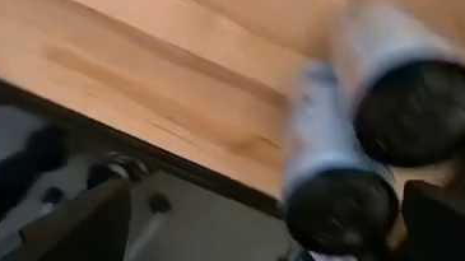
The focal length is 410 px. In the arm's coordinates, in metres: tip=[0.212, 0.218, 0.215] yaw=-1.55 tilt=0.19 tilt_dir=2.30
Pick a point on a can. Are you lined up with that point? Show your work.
Can: at (339, 205)
Spot straight below the gripper: (298, 6)
Offset right in the image ~ 0.027 m
Offset up in the image ~ -0.059 m
Image right, in the arm's axes = (cos(yaw), sin(yaw)) = (cos(-1.55), sin(-1.55)) = (0.021, -1.000)
Image up, in the arm's axes = (-sin(yaw), cos(yaw)) = (1.000, 0.021)
Move = offset right * image right + offset up * image up = 0.027 * (0.021, -1.000) + (-0.059) * (1.000, 0.021) = (-0.058, -0.028) m
Goal = tip + move = (0.212, 0.218) + (-0.058, -0.028) = (0.154, 0.190) m
Distance to move = sqrt((-0.058)**2 + (-0.028)**2) = 0.064 m
Lined up (within 0.02 m)? 0.064 >= 0.02, so no
